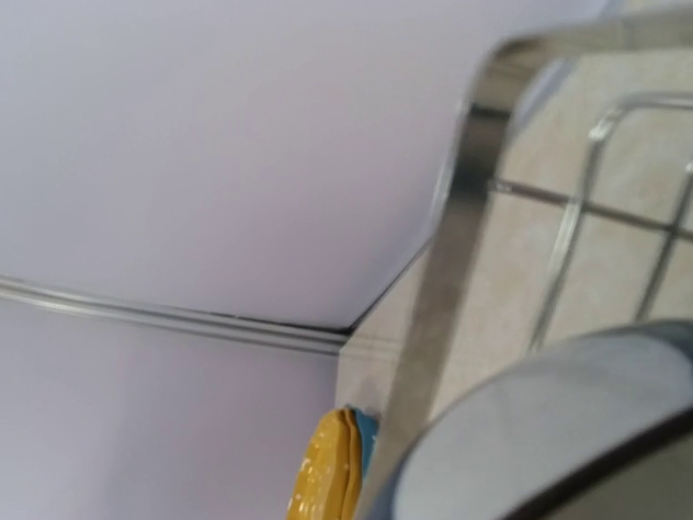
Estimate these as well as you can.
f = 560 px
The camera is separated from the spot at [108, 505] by 71.2 centimetres.
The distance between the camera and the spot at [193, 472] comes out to 76.0 centimetres.
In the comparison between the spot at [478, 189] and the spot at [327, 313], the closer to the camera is the spot at [478, 189].
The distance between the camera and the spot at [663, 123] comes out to 21.7 centimetres.
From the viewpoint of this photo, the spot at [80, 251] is 67.3 centimetres away.
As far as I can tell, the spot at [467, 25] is 32.5 centimetres from the camera.
